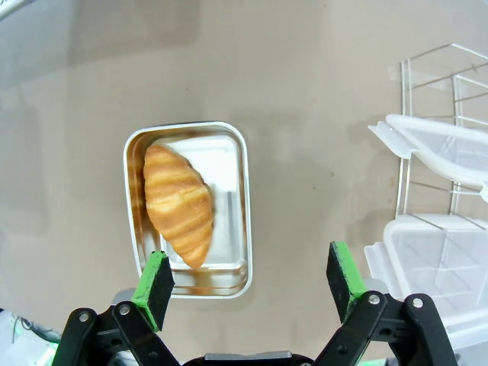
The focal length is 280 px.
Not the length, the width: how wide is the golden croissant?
about 7.0 cm
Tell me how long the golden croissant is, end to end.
about 12.7 cm
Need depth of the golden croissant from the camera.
about 27.7 cm
